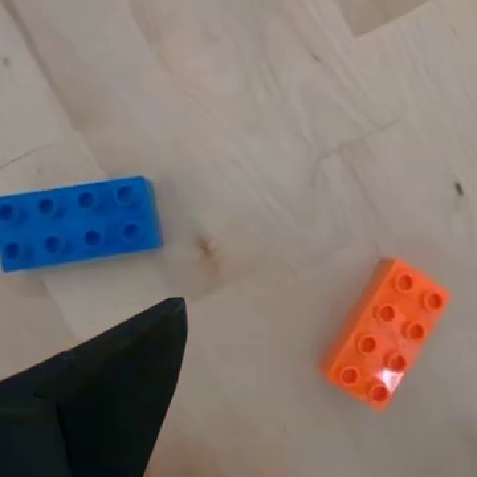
> The orange block at (398, 310): how wide, in centimeters? Roughly is fine.
Approximately 3 centimeters.
> How long is the orange block at (398, 310) in actual size, in centimeters? Roughly is fine.
Approximately 6 centimeters.
> I'd like to know the distance between the blue block at (89, 220) and the orange block at (398, 310). I need it in centimeters. Roughly is fine.
Approximately 14 centimeters.
